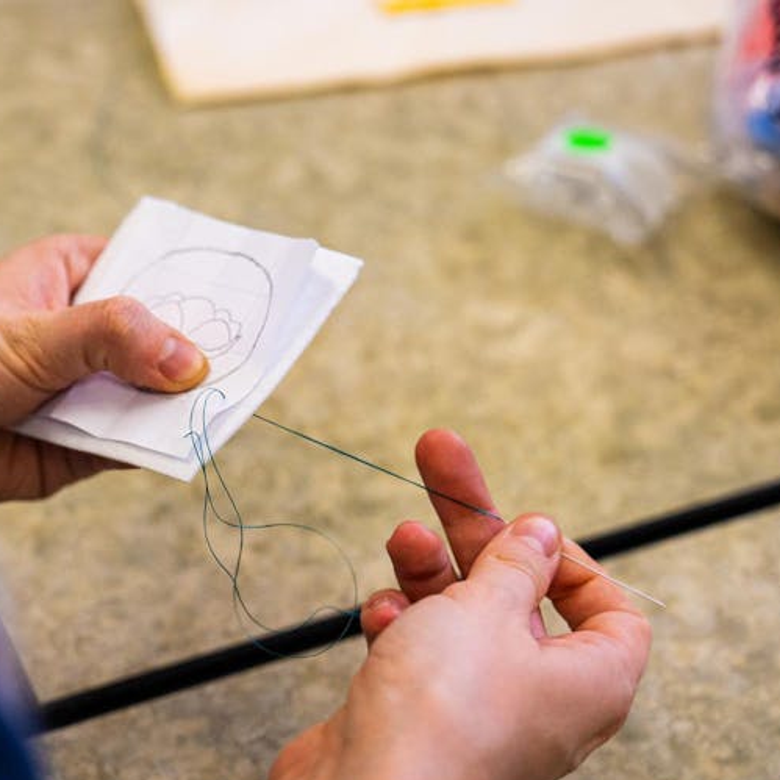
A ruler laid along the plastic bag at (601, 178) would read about 9.0 cm.
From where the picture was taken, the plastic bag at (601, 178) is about 94.2 cm away.
